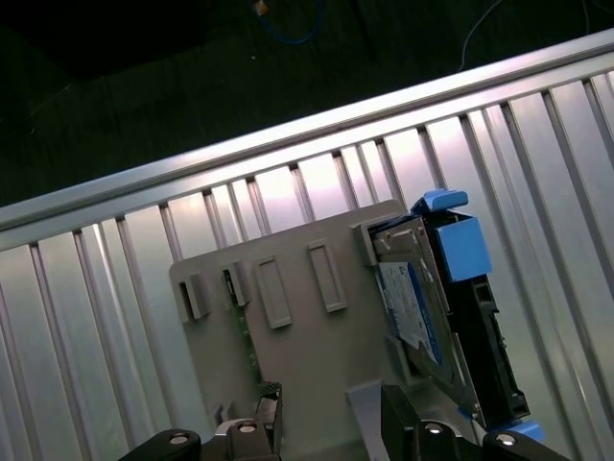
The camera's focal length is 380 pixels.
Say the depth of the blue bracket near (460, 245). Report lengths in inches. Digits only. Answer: 6.7
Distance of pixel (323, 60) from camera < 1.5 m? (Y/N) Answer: Y.
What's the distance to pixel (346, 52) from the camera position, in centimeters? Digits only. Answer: 116.6
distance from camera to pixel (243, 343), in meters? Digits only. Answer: 0.296
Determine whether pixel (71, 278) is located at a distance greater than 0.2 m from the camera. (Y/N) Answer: Y.
